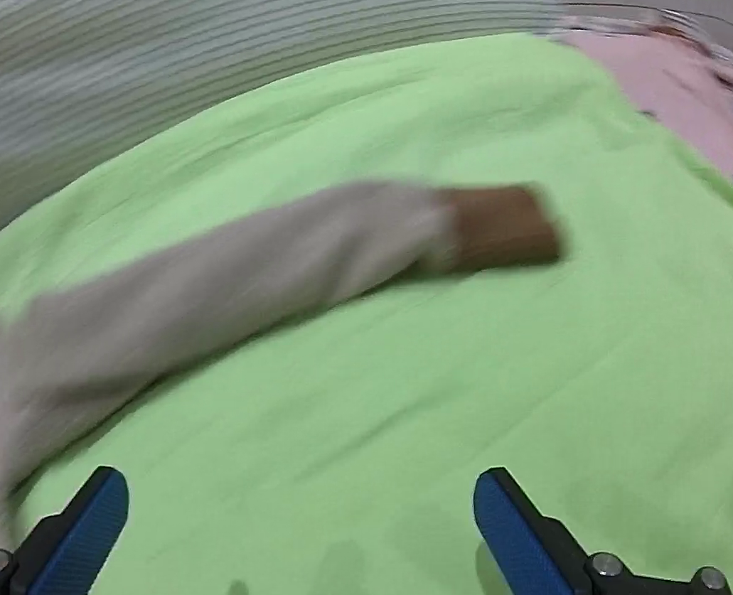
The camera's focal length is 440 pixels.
Please tell me the depth of the point at (367, 74) as seen from the camera.
Answer:
38.5 cm
From where this photo was taken, how far away is the point at (212, 148)?
Answer:
33.6 cm
I'd like to know which is nearer the camera: the point at (451, 3) or the point at (154, 460).
Answer:
The point at (154, 460)
Is the point at (223, 406) at less than 10 cm from the camera? Yes or no?
Answer:
No
The point at (223, 406) from the point at (360, 198), distance?
Answer:
13.2 cm
Nearer to camera: the point at (253, 162), or the point at (360, 198)?
Answer:
The point at (360, 198)
Measure the point at (212, 148) to the point at (367, 74), straight line.
Answer:
16.4 cm
Please estimate how far the point at (451, 3) lies from the point at (154, 460).
Answer:
52.5 cm
